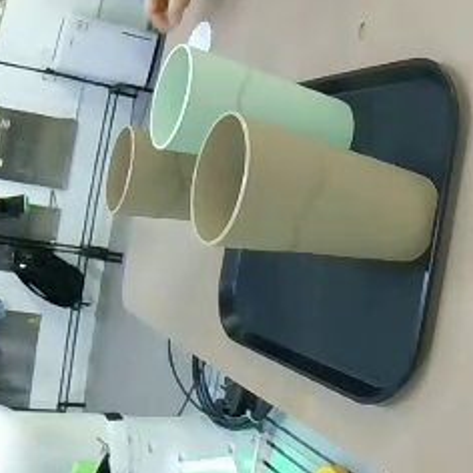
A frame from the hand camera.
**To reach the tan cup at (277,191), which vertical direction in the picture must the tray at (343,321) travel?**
up

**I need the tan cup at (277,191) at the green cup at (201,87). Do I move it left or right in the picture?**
left

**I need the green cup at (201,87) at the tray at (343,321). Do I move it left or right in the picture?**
right

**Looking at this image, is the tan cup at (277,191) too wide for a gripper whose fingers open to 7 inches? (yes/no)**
no

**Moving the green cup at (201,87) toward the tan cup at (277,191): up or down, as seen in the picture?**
down

